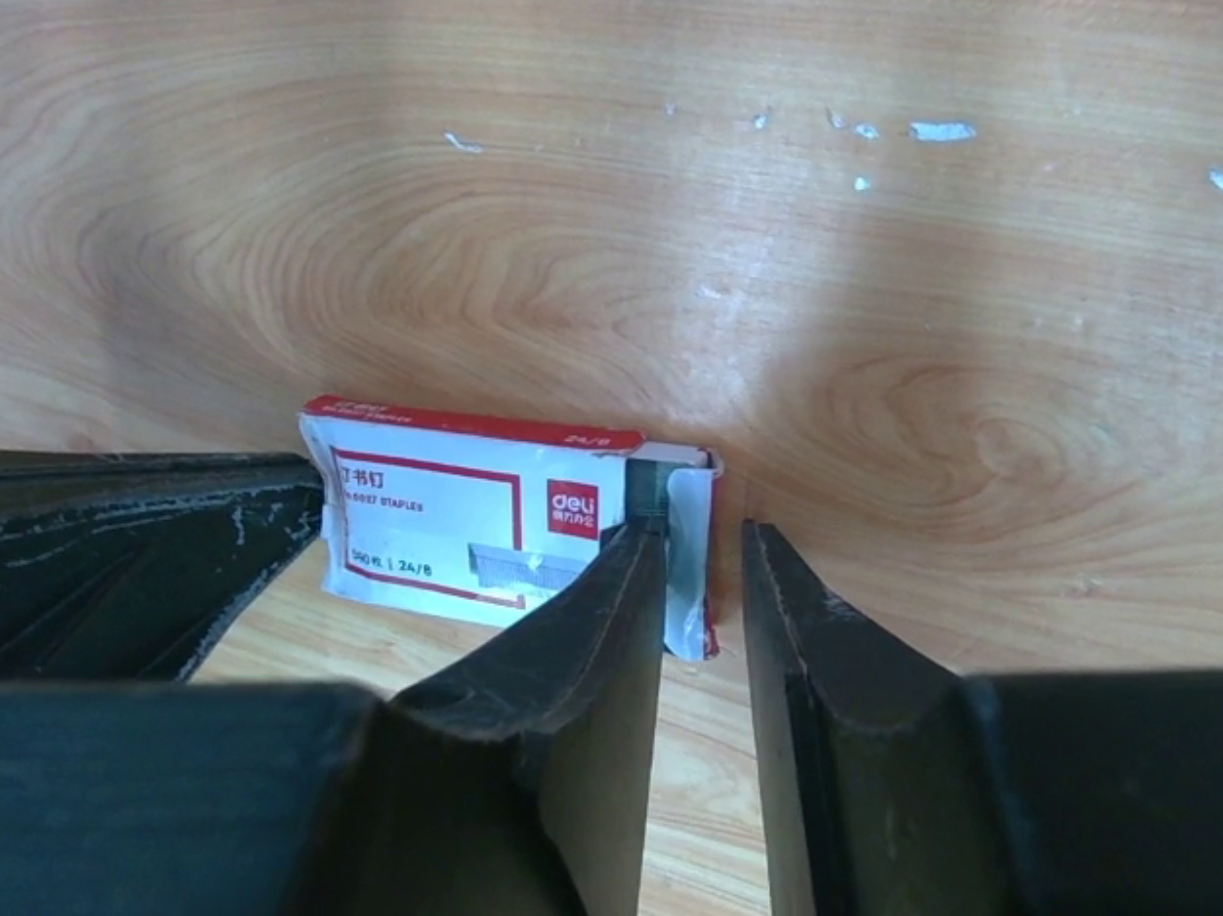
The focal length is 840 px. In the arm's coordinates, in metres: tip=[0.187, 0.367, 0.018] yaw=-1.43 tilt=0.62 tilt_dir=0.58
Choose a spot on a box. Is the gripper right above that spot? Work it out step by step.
Box: pixel (475, 500)
Going straight down, the gripper lands at: (679, 543)
Error right in the picture ≈ -0.040 m
Error up in the picture ≈ 0.005 m
Picture right, in the arm's axes = (cos(yaw), sin(yaw)) = (cos(-1.43), sin(-1.43)) = (0.140, -0.990)
Picture up, in the arm's axes = (-sin(yaw), cos(yaw)) = (0.990, 0.140)
Move = error right × picture right + error up × picture up = -0.040 × (0.140, -0.990) + 0.005 × (0.990, 0.140) = (-0.001, 0.040) m
New position = tip + move = (0.187, 0.367) + (-0.001, 0.040) = (0.186, 0.407) m
Length of the move = √((-0.001)² + 0.040²) = 0.040 m
Lined up (within 0.02 m)? 0.040 ≥ 0.02, so no
